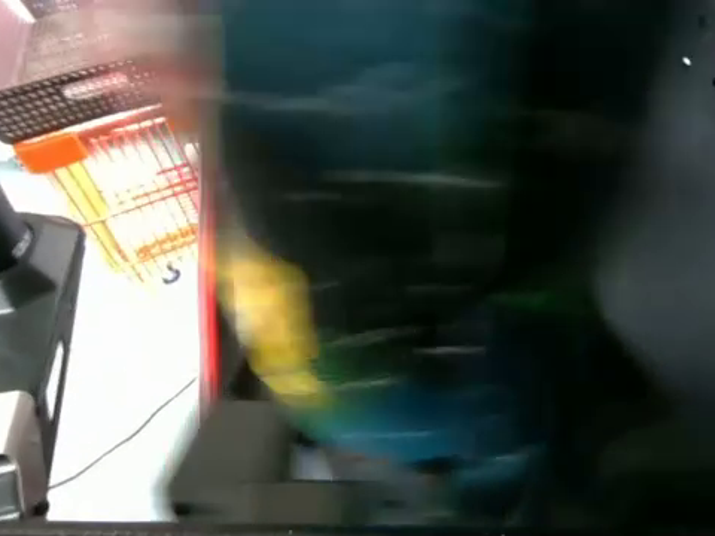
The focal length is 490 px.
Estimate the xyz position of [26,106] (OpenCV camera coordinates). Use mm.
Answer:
(-409, -200, 629)

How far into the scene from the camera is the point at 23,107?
24.76 inches

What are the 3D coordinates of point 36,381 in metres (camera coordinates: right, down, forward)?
(-0.243, 0.087, 0.387)

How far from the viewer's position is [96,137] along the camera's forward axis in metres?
0.68

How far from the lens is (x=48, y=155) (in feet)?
2.20

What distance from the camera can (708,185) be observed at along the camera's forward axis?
274 millimetres

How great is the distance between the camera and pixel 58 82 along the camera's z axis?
2.046 feet

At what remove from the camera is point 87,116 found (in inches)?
25.93

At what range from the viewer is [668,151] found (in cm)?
29.8

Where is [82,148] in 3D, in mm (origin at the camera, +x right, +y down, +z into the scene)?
(-369, -162, 680)

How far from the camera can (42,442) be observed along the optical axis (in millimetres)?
369

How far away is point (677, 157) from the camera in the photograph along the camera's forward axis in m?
0.29
